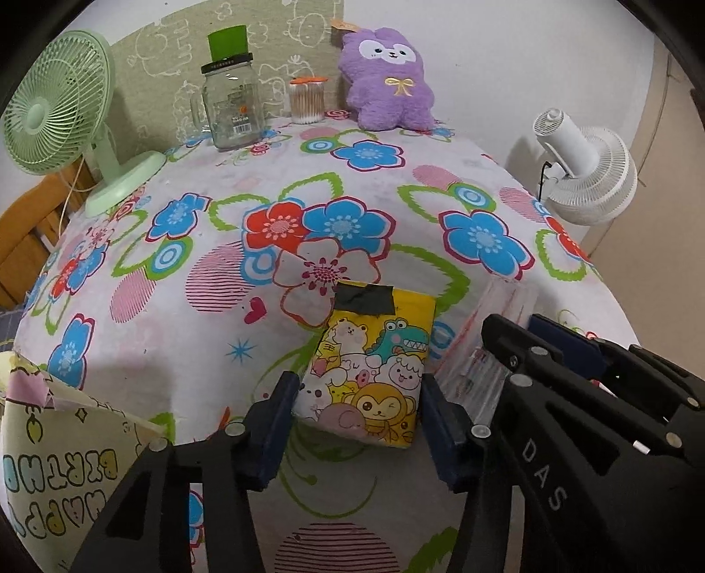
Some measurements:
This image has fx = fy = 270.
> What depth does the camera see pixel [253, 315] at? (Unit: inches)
Somewhere near 6.1 inches.
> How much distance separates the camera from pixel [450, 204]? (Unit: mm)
220 millimetres.
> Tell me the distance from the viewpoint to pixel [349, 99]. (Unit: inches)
Estimated at 12.5 inches.
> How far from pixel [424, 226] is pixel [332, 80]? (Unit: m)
Roughly 0.391 metres.
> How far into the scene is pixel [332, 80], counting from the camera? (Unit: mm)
Its depth is about 358 millimetres.
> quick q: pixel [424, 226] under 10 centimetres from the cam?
No.
